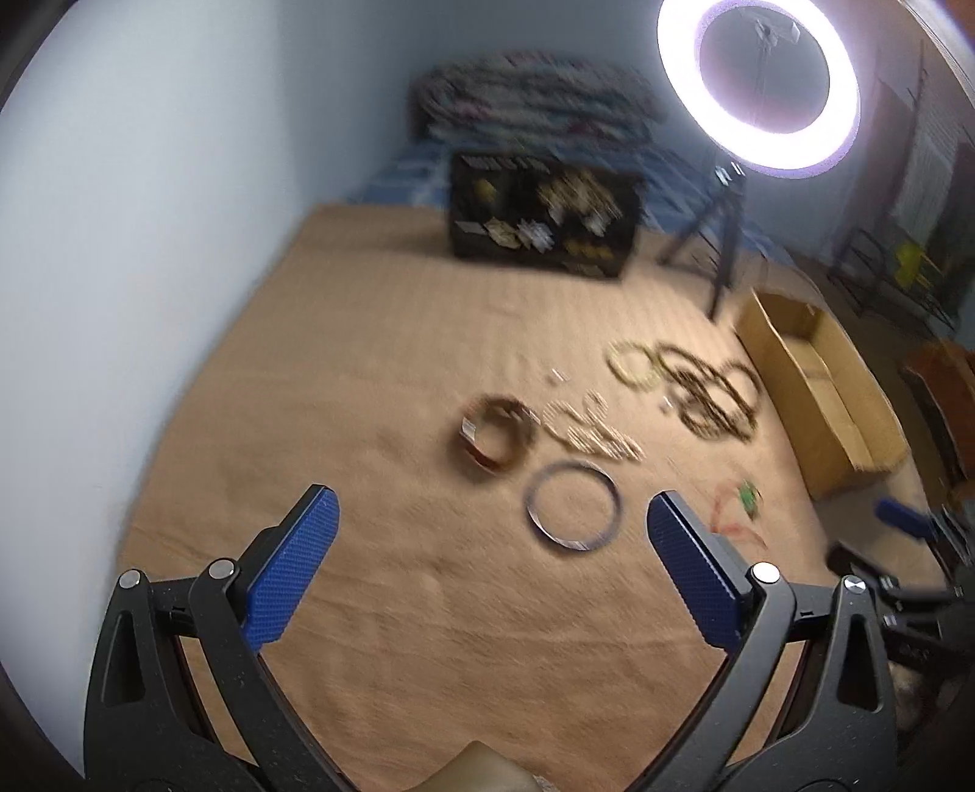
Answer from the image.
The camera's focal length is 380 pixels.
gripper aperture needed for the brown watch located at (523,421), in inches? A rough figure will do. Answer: About 2 inches across.
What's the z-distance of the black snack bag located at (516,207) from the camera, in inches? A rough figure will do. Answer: The black snack bag located at (516,207) sits about 16 inches away.
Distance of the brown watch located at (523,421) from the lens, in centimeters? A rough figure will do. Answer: Approximately 29 centimeters.
